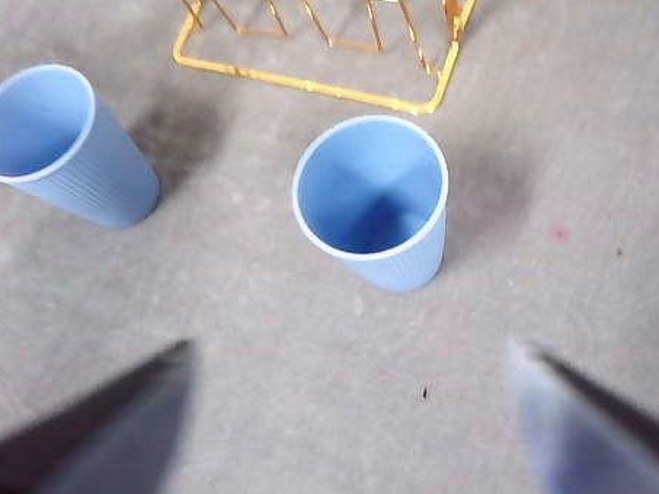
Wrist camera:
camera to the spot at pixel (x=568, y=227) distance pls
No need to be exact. About 41 cm.
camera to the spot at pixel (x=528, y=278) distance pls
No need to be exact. About 41 cm.
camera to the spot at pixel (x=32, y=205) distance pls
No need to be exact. About 52 cm.
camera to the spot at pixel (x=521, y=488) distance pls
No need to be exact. About 37 cm.
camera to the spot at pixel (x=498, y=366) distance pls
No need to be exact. About 39 cm.
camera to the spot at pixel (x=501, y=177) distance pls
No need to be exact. About 43 cm.
